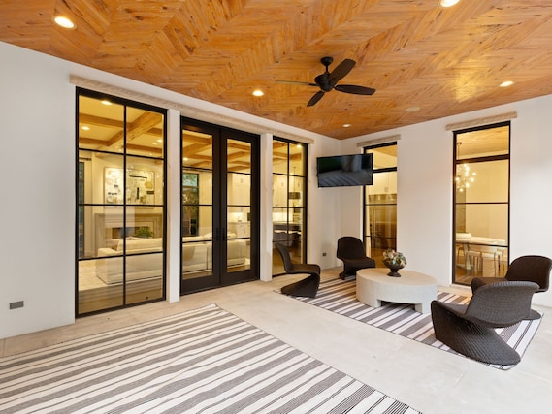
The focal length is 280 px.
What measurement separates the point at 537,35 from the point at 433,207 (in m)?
3.20

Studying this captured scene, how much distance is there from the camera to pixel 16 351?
273 centimetres

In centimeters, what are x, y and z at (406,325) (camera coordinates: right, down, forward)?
(164, 148, 345)

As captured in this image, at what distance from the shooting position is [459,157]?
5.22 meters

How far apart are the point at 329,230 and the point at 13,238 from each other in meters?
5.69

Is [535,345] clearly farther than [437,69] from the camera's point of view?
No

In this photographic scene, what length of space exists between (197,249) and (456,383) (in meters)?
3.91

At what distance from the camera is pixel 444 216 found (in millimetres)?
5244

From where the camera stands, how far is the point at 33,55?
124 inches

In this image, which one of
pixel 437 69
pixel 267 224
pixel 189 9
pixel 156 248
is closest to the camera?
pixel 189 9

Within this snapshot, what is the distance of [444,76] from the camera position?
3.63 m

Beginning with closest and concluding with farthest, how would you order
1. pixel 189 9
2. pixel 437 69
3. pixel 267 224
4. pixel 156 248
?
pixel 189 9 < pixel 437 69 < pixel 156 248 < pixel 267 224

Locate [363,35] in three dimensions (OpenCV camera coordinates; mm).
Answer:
(884, -1737, 2796)

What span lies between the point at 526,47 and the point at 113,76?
490cm

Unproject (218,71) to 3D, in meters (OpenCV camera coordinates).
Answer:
(-0.74, -1.76, 3.59)

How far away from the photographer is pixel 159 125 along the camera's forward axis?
167 inches

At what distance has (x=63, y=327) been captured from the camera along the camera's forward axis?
10.8 feet

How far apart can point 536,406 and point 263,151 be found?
492cm

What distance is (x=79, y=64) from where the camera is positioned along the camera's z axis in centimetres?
341

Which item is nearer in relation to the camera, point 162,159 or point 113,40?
point 113,40

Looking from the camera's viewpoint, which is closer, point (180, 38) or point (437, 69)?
point (180, 38)

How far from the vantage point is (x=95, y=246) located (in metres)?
3.67

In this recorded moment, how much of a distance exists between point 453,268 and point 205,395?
195 inches
